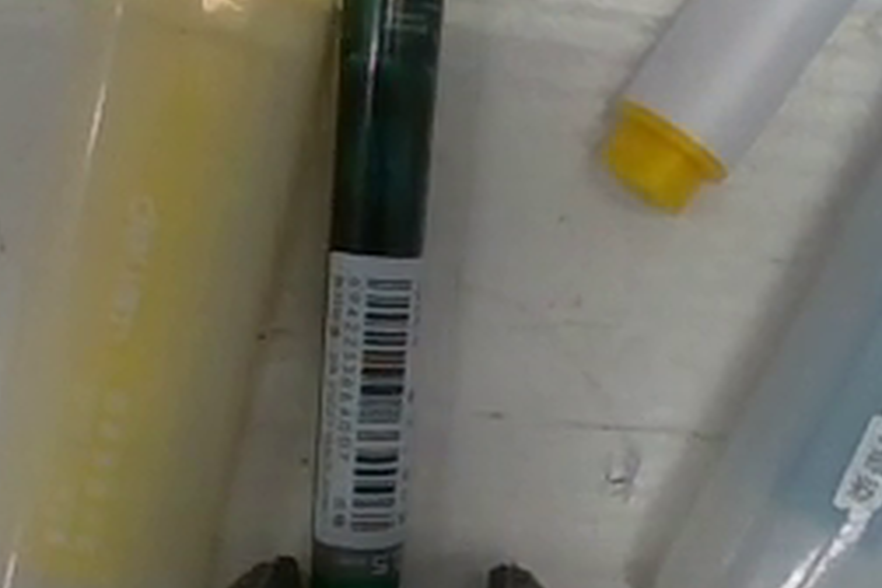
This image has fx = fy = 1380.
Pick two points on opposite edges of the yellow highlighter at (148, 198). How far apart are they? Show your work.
Actual size: about 2.3 cm
Opposite edges: (58, 181), (281, 224)
Apparent size = sqrt((281 - 58)^2 + (224 - 181)^2) = 227 px
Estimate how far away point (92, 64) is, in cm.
13.0
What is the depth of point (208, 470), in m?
0.14
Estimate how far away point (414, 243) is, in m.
0.14
